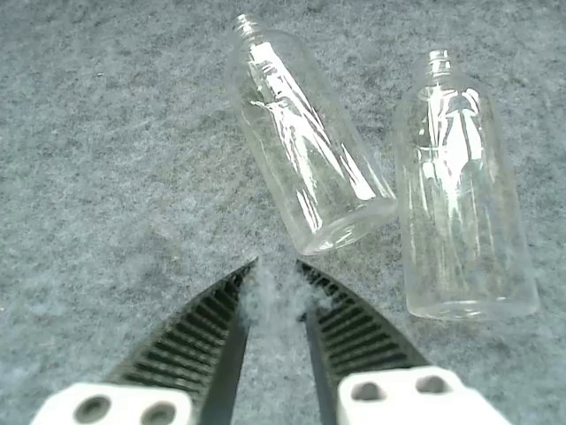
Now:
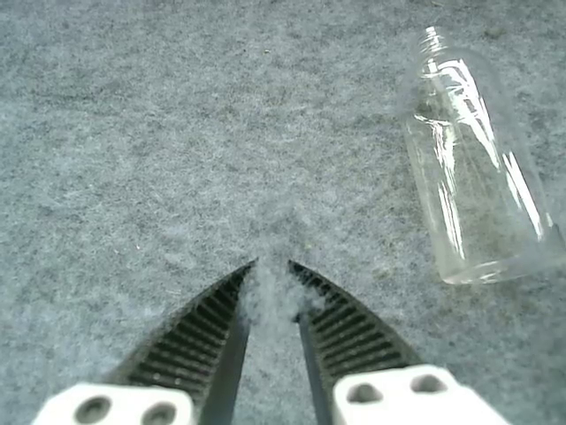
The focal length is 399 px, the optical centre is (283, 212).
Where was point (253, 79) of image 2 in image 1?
[91, 106]
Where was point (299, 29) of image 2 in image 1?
[128, 46]
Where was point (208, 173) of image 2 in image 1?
[61, 212]
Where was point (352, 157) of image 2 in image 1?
[204, 158]
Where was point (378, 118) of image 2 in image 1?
[222, 114]
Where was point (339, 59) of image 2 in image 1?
[173, 66]
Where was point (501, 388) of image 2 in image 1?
hidden
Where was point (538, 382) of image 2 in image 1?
[412, 322]
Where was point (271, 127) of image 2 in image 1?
[118, 150]
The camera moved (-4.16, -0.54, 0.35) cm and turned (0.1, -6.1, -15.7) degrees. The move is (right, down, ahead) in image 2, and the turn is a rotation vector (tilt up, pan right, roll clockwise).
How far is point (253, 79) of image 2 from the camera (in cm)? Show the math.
In image 1: (91, 106)
Lens distortion: small
Without the rotation = (91, 106) rotated by (-0.1, 6.1, 15.7) degrees = (174, 70)
Shift in x = 174 - 253 = -79 px
Pixels from centre = 174 - 283 = -109 px
Depth = (focal length * move right - pixels from centre * move ahead) / shift = (399 * (-4.16) - (-109) * 0.35) / (-79) = (-1659.84 - (-38.15)) / (-79) = -1621.69 / (-79) = 20.5 cm
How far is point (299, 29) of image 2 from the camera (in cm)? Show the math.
In image 1: (128, 46)
Lens distortion: small
Without the rotation = (128, 46) rotated by (-0.1, 6.1, 15.7) degrees = (223, 22)
Shift in x = 223 - 299 = -76 px
Pixels from centre = 223 - 283 = -60 px
Depth = (focal length * move right - pixels from centre * move ahead) / shift = (399 * (-4.16) - (-60) * 0.35) / (-76) = (-1659.84 - (-21)) / (-76) = -1638.84 / (-76) = 21.6 cm
